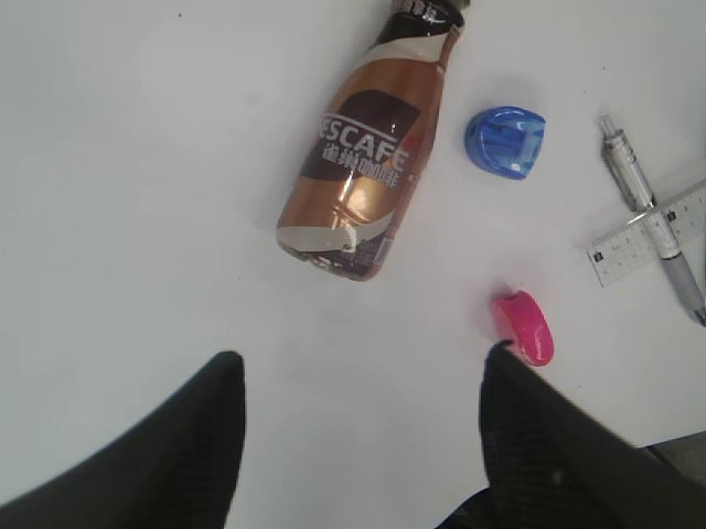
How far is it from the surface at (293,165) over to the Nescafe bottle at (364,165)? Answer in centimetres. Roughly 6.4 cm.
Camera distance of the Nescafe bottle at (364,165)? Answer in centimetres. Roughly 24.7 cm.
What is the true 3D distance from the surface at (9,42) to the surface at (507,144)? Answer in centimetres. Roughly 25.9 cm.
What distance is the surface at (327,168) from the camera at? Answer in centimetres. Roughly 25.0 cm.
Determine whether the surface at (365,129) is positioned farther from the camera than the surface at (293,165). No.
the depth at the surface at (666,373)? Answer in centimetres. Roughly 35.1 cm.
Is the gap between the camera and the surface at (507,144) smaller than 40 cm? Yes.
